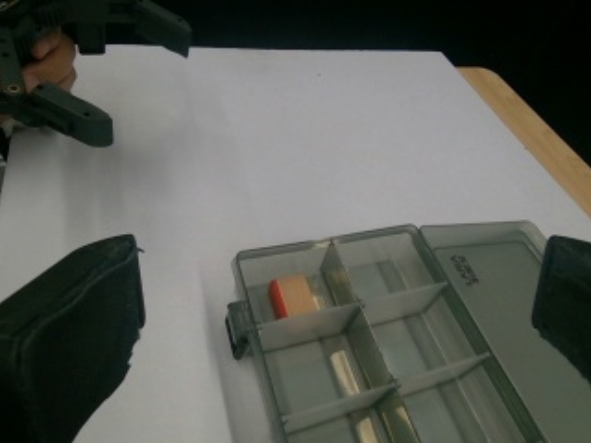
Operator: The surface at (220, 126) is how far from the camera, in centimeters?
Robot: approximately 37.6 centimeters
Operator: Which one's nearer, the surface at (6, 185) or the surface at (344, 135)?
Robot: the surface at (6, 185)
Operator: Does the surface at (82, 168) fall at a range of less than 50 centimeters from the camera? Answer yes or no.
Robot: yes
Operator: Estimate depth: the surface at (10, 215). Give it in centimeters.
Robot: approximately 28.0 centimeters
Operator: Please give distance of the surface at (6, 185) from the surface at (26, 303). Give it in centimeters.
Robot: approximately 29.4 centimeters
Operator: Need to know if the surface at (26, 303) is further from the camera than the surface at (331, 100). Answer yes or no.
Robot: no
Operator: how far the surface at (220, 126) from the surface at (331, 100)
Give it in centimeters.
Robot: approximately 13.0 centimeters
Operator: Tell me the distance between the surface at (82, 168) and the surface at (10, 215). Give it in centimeters.
Robot: approximately 6.0 centimeters
